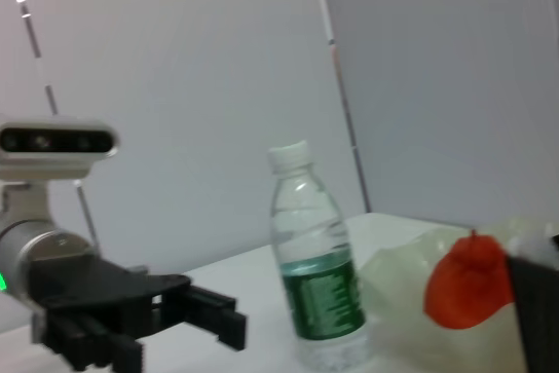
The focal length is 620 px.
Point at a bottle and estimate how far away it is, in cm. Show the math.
Pixel: (309, 233)
Edges: (287, 147), (341, 368)
Apparent size = √((341 - 287)² + (368 - 147)²) = 228 px
Physical size ≈ 17.6 cm
Distance from the camera = focal length × physical size / apparent size = 620 × 17.6 / 228 = 47.9 cm
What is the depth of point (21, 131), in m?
0.41
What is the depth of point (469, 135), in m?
0.74
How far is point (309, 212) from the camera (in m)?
0.46
